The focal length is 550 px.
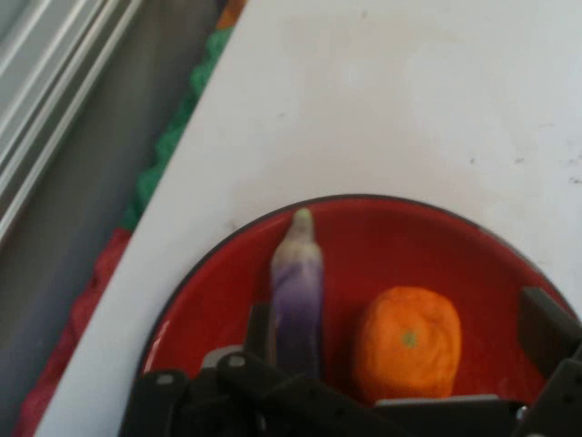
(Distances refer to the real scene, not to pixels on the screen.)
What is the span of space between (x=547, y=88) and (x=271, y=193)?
0.674 feet

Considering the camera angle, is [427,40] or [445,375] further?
[427,40]

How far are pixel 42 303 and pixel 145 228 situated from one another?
264mm

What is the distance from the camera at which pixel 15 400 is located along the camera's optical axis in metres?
0.55

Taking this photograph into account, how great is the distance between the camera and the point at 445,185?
360 mm

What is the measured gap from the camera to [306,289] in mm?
296

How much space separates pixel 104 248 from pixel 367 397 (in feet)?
1.24

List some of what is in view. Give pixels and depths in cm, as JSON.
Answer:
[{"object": "eggplant", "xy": [298, 290], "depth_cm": 29.6}, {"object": "orange", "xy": [407, 341], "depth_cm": 27.2}]

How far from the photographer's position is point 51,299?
56.5 cm

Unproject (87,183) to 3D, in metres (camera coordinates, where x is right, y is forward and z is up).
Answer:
(-0.210, 0.570, 0.036)

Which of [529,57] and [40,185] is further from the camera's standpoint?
[40,185]

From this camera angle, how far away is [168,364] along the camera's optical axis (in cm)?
29.8

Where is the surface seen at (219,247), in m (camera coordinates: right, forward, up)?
(-0.041, 0.312, -0.017)

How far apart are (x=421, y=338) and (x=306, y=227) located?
0.09 metres

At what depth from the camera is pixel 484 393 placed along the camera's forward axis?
0.31m

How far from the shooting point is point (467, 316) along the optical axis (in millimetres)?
321

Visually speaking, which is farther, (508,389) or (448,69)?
(448,69)

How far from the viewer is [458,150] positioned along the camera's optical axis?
1.212 ft
